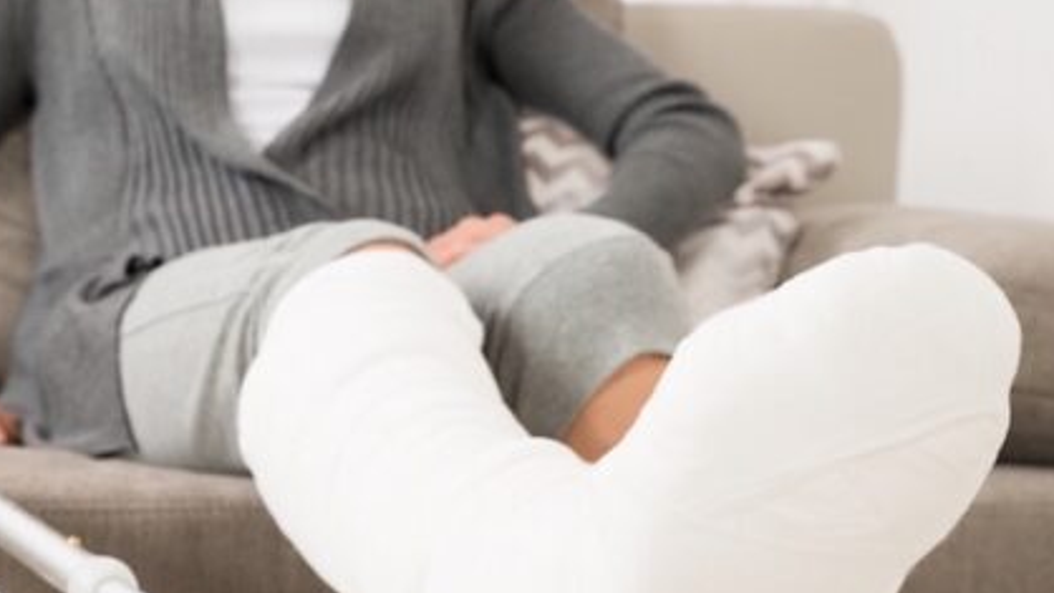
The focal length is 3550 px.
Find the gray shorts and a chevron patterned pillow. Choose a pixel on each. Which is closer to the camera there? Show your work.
Gray shorts: at (508, 281), depth ≈ 225.8 cm
Chevron patterned pillow: at (712, 246), depth ≈ 272.8 cm
Depths: 225.8 < 272.8
Closer: gray shorts
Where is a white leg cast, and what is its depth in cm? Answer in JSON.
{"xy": [649, 528], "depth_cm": 166.6}
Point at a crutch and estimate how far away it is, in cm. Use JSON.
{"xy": [97, 586], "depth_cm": 197.9}
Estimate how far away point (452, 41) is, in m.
2.815
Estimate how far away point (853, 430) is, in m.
1.633
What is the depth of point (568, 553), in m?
1.716
